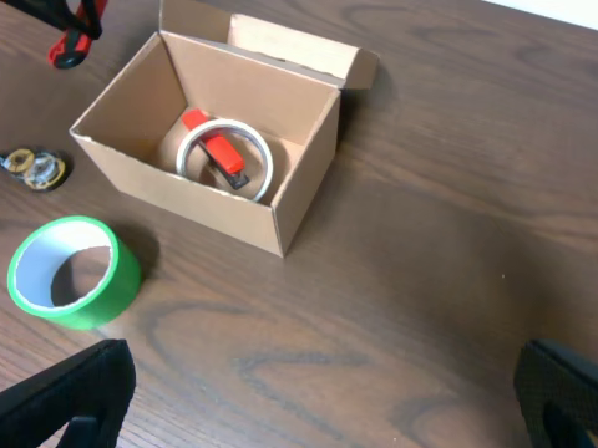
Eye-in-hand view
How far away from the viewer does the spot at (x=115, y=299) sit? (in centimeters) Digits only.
35.6

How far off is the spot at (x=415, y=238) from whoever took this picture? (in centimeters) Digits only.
39.7

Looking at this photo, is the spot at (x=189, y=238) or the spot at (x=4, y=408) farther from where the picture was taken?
spot at (x=189, y=238)

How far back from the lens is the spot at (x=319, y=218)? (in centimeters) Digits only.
41.1

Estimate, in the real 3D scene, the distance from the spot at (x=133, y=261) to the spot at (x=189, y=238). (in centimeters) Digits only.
5.5

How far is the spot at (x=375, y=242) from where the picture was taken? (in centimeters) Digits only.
39.7

